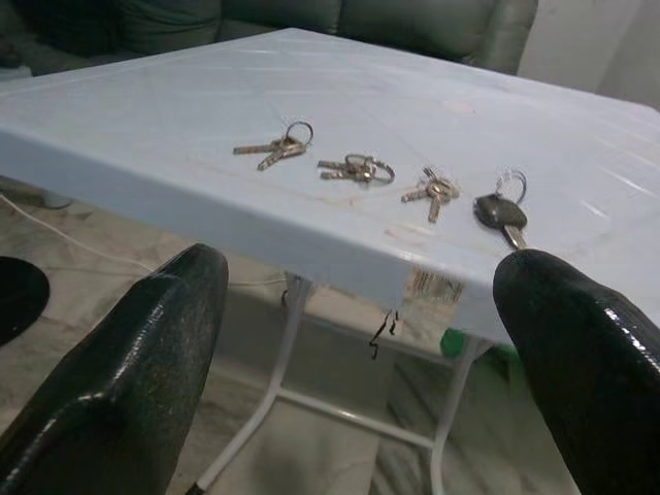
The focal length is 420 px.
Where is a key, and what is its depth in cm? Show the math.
Position in the image: (496, 211)
Opposite edges: (478, 198), (521, 230)
Size in the image = √((521 - 478)² + (230 - 198)²) = 54 px
True size ≈ 3.7 cm
Depth = focal length · true size / size in the image = 420 · 3.7 / 54 = 28.8 cm
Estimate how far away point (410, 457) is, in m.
0.879
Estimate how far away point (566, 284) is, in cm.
7.9
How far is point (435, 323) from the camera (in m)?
0.255
